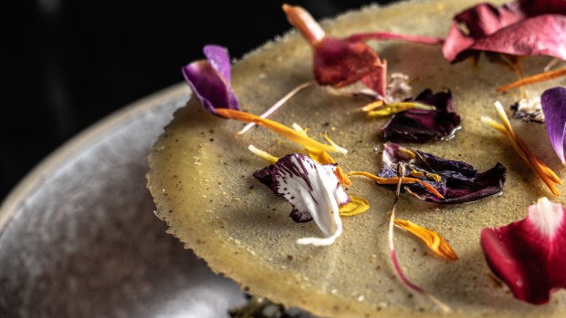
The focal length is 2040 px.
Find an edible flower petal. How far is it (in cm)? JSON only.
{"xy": [519, 28], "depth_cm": 31.2}
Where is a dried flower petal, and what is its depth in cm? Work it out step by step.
Location: (346, 54)
Opposite edges: (284, 12), (386, 67)
Span in pixels = sqrt((386 - 284)^2 + (67 - 12)^2) = 116 px
True span ≈ 1.8 cm
Distance = focal length * true span / span in pixels = 2040 * 1.8 / 116 = 31.7 cm
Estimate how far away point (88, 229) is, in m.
0.354
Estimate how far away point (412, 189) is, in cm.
28.3
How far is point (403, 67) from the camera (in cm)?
31.7
